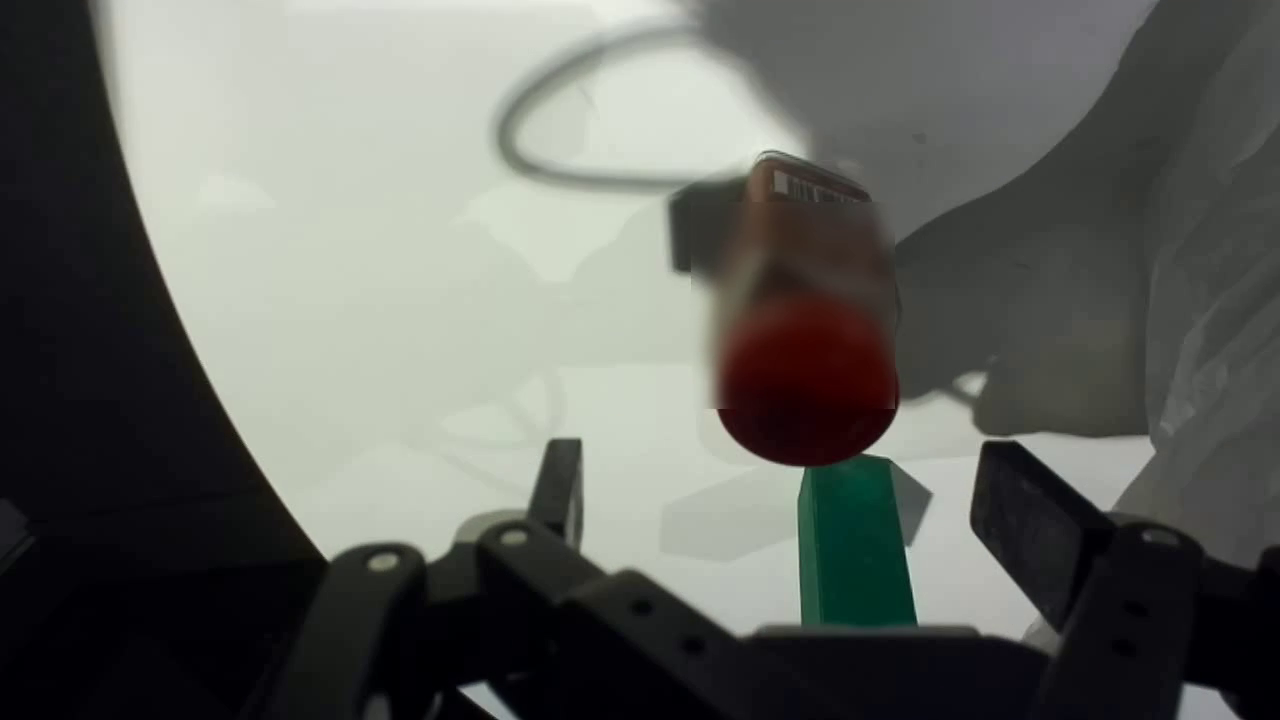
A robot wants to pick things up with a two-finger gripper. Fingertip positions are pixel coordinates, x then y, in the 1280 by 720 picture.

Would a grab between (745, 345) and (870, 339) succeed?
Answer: No

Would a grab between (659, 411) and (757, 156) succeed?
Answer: No

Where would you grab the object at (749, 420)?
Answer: [[679, 334], [933, 329]]

